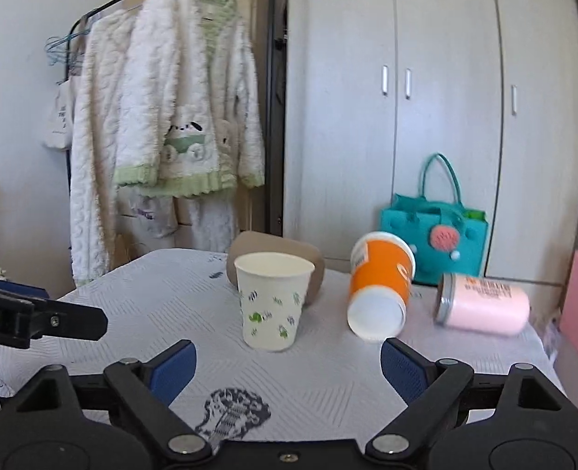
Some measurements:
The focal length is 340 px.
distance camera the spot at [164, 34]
70.1 cm
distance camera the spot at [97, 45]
81.5 cm
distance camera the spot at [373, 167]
103.8 cm
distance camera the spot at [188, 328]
34.0 cm
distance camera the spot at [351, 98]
100.3 cm
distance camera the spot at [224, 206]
117.5 cm
